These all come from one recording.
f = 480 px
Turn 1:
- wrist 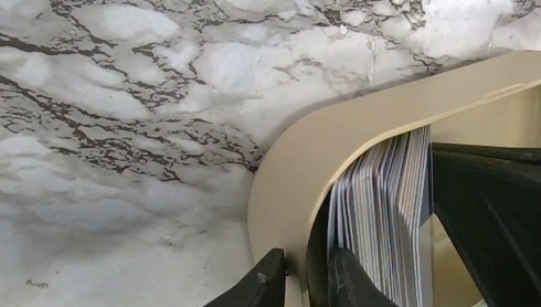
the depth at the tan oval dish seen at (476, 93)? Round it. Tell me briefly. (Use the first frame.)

Looks like 7in.

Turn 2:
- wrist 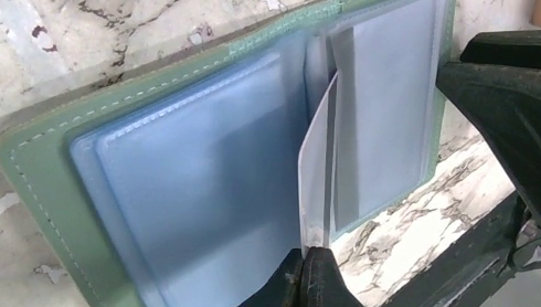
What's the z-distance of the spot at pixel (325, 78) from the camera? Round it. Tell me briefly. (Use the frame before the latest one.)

I'd estimate 7in.

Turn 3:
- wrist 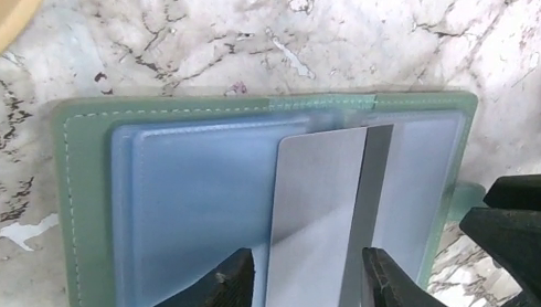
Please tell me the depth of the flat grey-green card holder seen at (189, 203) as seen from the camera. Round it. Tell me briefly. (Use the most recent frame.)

6in from the camera.

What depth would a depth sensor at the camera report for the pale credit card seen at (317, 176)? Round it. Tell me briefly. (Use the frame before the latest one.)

It's 6in away.

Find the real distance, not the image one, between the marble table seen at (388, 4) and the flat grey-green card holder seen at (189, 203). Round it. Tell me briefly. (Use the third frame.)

Looks like 4in.

